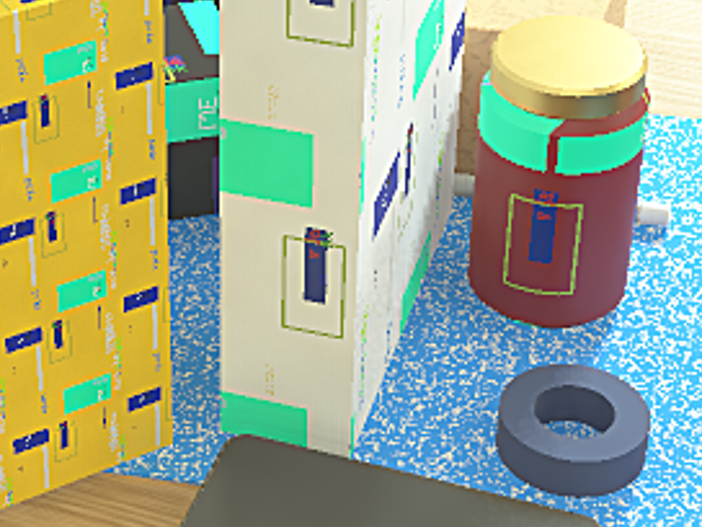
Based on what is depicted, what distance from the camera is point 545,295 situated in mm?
907

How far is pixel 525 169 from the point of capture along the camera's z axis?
874 millimetres

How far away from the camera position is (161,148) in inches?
30.17

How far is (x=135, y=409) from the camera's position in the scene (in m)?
0.831

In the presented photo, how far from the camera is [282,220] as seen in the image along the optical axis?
790 mm

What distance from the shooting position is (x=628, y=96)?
0.861m

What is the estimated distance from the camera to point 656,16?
115.1 cm

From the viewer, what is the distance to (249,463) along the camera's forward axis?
2.740 ft

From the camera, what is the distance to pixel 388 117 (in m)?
0.799
